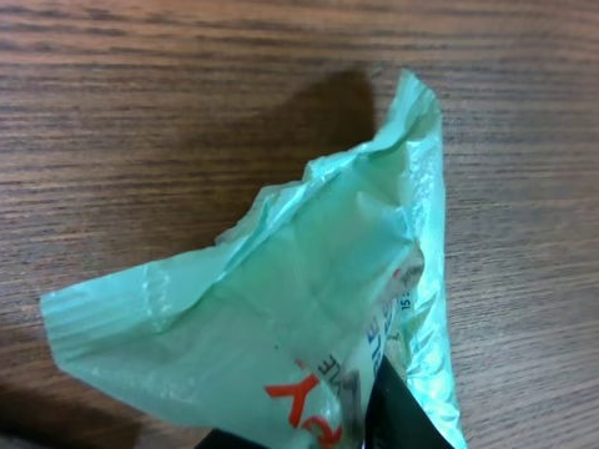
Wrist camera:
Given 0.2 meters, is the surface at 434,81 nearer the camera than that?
yes
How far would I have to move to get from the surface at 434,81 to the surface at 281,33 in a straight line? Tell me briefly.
Roughly 0.042 meters.
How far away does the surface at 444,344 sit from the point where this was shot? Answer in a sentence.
It's about 0.110 meters away.
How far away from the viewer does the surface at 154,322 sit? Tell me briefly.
About 0.081 meters.
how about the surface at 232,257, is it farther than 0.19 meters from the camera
no
